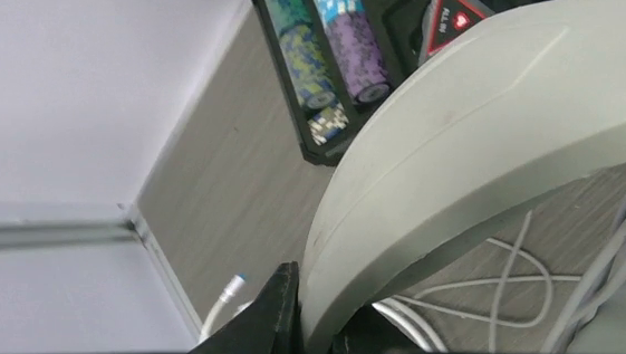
The point at (432, 198) has a depth from the camera of 3 in.
Measured from the camera, the farther of the point at (539, 232) and the point at (286, 26) is the point at (286, 26).
Of the point at (299, 159) and the point at (381, 26), the one in front from the camera's view is the point at (381, 26).
In this image, the point at (271, 208) is behind the point at (482, 160) by roughly 19 in.
The actual distance between the point at (482, 160) and the point at (381, 26) is close to 14 in.
